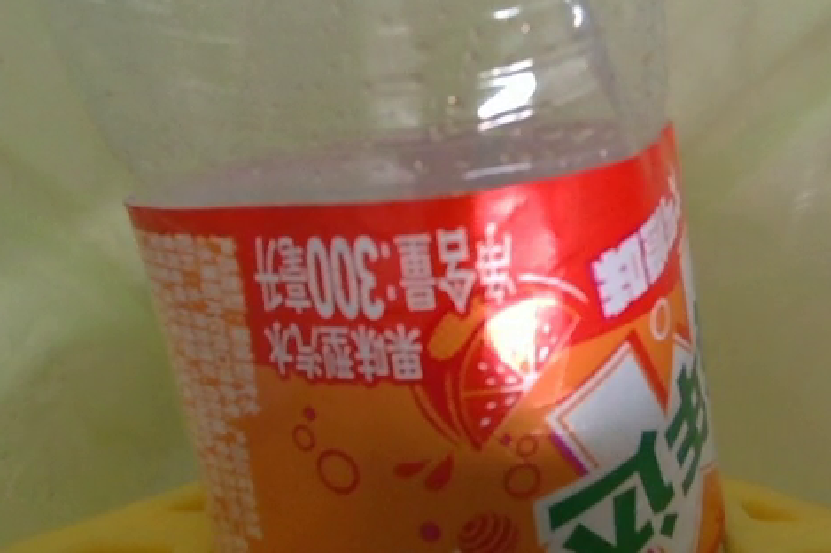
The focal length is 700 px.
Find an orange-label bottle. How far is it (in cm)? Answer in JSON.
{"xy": [445, 397], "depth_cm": 5.3}
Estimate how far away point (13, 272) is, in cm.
17.2
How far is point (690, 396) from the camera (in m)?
0.066
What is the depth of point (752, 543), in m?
0.071
